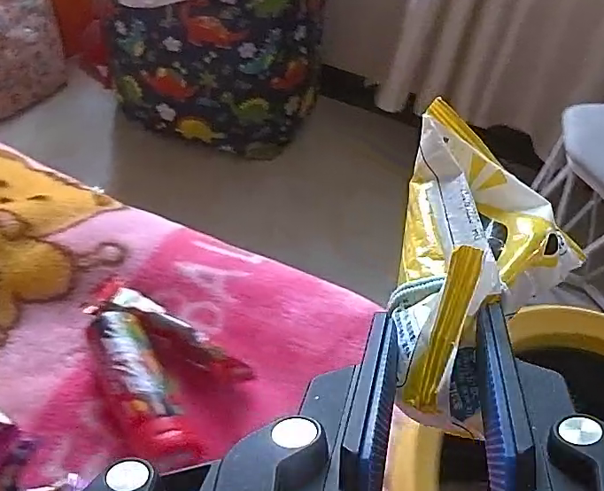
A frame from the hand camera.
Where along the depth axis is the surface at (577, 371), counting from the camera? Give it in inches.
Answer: 13.0
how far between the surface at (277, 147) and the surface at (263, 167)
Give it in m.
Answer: 0.063
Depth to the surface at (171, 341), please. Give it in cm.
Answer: 30.4
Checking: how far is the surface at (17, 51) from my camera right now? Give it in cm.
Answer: 117.4
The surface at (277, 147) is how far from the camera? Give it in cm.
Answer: 129.4
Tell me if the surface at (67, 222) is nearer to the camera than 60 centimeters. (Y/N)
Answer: Y
